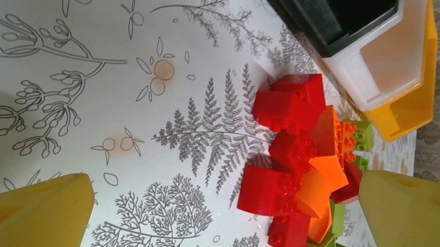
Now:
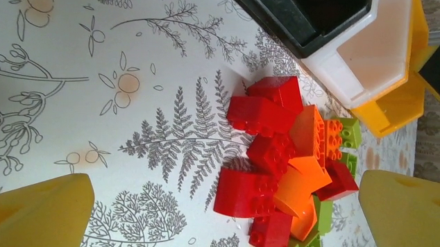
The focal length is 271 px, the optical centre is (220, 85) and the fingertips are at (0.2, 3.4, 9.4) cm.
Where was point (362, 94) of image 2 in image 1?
[378, 97]
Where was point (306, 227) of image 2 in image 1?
[322, 229]
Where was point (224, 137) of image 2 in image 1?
[249, 133]
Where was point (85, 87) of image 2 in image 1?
[123, 70]
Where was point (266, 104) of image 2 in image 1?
[295, 99]
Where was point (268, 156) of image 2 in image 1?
[292, 154]
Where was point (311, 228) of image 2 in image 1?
[327, 231]
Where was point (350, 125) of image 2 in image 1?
[363, 127]
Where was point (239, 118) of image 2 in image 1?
[264, 114]
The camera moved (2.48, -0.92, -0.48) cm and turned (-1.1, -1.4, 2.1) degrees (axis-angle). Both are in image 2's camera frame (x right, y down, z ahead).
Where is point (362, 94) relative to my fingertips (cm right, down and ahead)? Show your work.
Match in image 1: (378, 97)
Lens distortion: small
Corrected for the turn = (378, 97) rotated by (1.1, 1.4, -2.1) degrees = (387, 86)
Shift in x = 387 - 362 = 25 px
Pixels from centre = 387 - 220 = 167 px
Depth = (focal length × move right - pixels from centre × move ahead) / shift = (271 × 2.48 - 167 × (-0.48)) / 25 = (672.08 - (-80.16)) / 25 = 752.24 / 25 = 30.1 cm
Right of the camera ≈ 15.9 cm
Down from the camera ≈ 1.1 cm
Offset = (right, down, depth) - fingertips = (15.9, 1.1, 30.1) - (0.2, 3.4, 9.4) = (15.7, -2.3, 20.7) cm
Is that point where the fingertips would close? no
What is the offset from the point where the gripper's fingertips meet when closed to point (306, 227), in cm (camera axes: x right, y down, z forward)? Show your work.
Match in image 1: (322, 229)
Lens distortion: small
Corrected for the turn = (322, 229) rotated by (1.1, 1.4, -2.1) degrees = (334, 220)
Shift in x = 334 - 306 = 28 px
Pixels from centre = 334 - 220 = 114 px
Depth = (focal length × move right - pixels from centre × move ahead) / shift = (271 × 2.48 - 114 × (-0.48)) / 28 = (672.08 - (-54.72)) / 28 = 726.8 / 28 = 26.0 cm
Right of the camera ≈ 8.3 cm
Down from the camera ≈ 13.8 cm
Offset = (right, down, depth) - fingertips = (8.3, 13.8, 26.0) - (0.2, 3.4, 9.4) = (8.1, 10.4, 16.6) cm
Is that point where the fingertips would close? no
